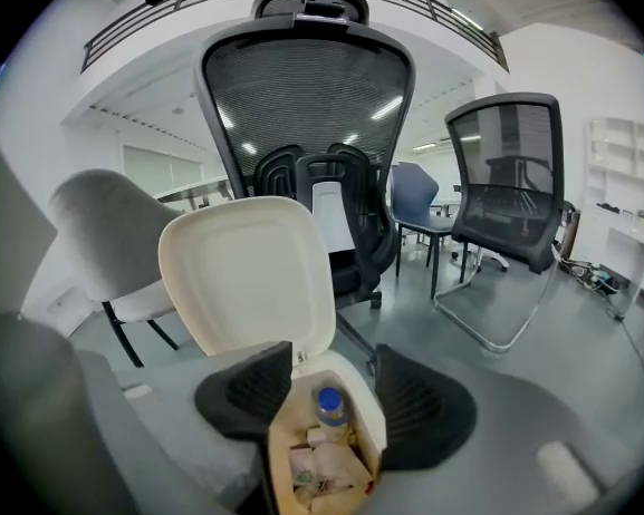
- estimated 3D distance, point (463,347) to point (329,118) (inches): 37.6
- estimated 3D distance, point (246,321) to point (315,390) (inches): 6.9
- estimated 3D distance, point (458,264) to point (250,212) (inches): 65.0
